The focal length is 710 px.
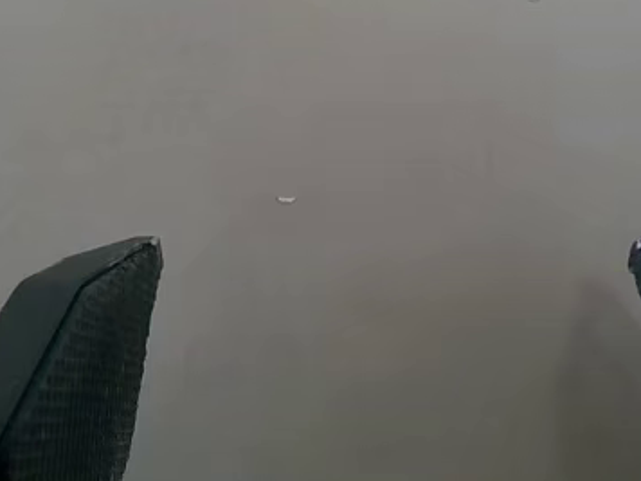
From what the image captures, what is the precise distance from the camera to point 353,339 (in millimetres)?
100

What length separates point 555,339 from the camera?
0.101 meters

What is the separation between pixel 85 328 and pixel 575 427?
0.063 meters

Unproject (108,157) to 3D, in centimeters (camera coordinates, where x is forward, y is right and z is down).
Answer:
(13.4, -4.0, -1.6)

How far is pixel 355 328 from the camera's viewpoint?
0.101m

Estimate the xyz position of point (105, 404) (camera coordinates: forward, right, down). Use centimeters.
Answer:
(7.7, -2.3, 1.8)

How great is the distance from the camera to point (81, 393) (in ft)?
0.233

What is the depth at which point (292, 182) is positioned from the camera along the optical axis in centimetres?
12.5

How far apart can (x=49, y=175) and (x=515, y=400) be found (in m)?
0.091

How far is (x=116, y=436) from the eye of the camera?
0.260ft

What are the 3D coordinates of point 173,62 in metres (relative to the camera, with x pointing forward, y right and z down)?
(0.151, -0.031, -0.038)

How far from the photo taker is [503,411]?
9.5 cm

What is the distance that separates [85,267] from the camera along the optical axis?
8.2 centimetres

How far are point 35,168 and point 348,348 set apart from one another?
0.073 m

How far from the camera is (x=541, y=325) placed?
102 millimetres

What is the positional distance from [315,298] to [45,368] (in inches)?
1.85
